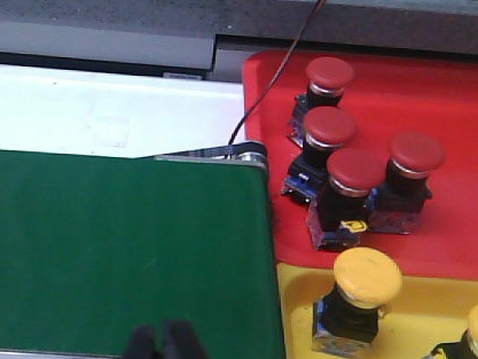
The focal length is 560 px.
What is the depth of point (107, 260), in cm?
33.0
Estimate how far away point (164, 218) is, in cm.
35.3
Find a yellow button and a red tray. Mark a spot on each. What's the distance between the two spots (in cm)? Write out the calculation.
Yellow button: at (368, 275), depth ≈ 32.0 cm
Red tray: at (470, 106), depth ≈ 54.4 cm
Offset in the image plane ≈ 22.7 cm
Depth offset = 54.4 - 32.0 = 22.4 cm
Total distance = √(offset in the image plane² + depth offset²) = √(22.7² + 22.4²) = 31.9 cm
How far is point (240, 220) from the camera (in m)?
0.354
